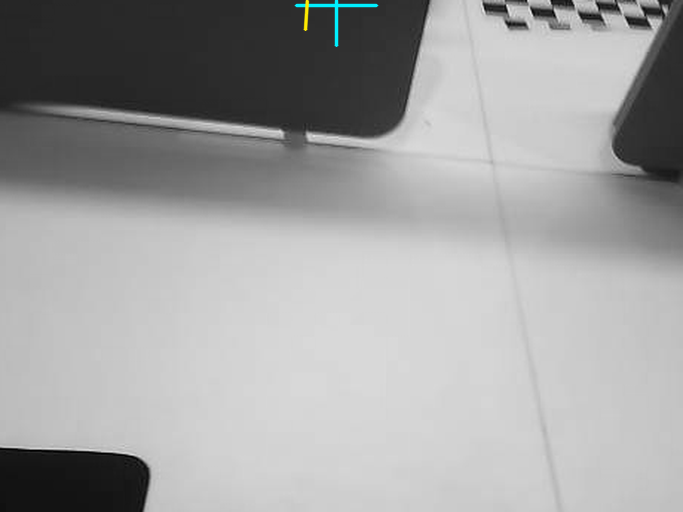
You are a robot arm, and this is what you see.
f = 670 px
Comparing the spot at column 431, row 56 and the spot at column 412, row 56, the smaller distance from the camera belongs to the spot at column 412, row 56.
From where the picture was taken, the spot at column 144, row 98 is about 24.8 in away.
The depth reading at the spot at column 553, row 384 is 20.4 in.
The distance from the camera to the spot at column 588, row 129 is 29.8 in.
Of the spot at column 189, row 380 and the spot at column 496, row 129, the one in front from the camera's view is the spot at column 189, row 380.
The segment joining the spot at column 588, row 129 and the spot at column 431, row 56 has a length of 7.9 in.
